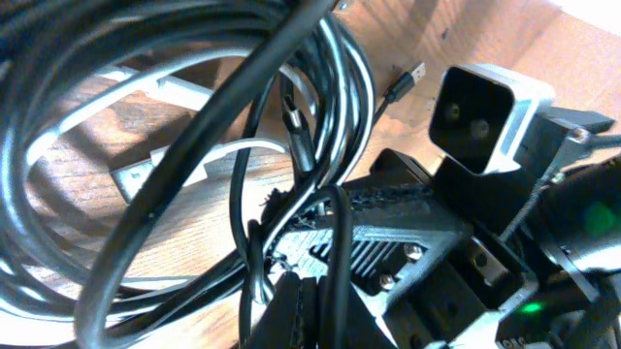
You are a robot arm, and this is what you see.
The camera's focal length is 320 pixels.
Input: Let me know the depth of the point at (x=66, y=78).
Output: 7.0 centimetres
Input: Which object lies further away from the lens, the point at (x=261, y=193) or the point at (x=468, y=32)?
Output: The point at (x=468, y=32)
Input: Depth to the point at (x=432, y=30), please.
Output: 21.5 centimetres
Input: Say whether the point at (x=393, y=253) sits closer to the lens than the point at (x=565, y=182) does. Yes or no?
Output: Yes
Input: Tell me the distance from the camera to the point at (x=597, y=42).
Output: 62.8 centimetres
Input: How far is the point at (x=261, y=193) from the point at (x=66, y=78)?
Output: 12.1 centimetres
